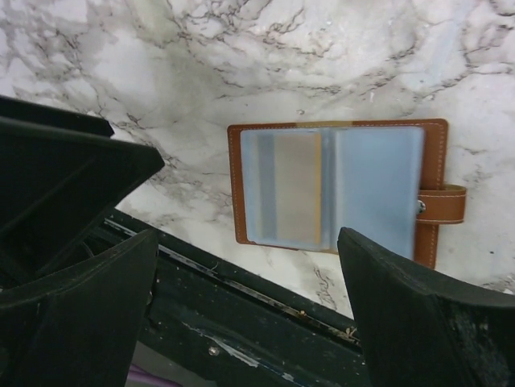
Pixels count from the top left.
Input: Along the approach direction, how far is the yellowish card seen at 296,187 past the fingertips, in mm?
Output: 78
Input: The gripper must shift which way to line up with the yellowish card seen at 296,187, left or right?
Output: right
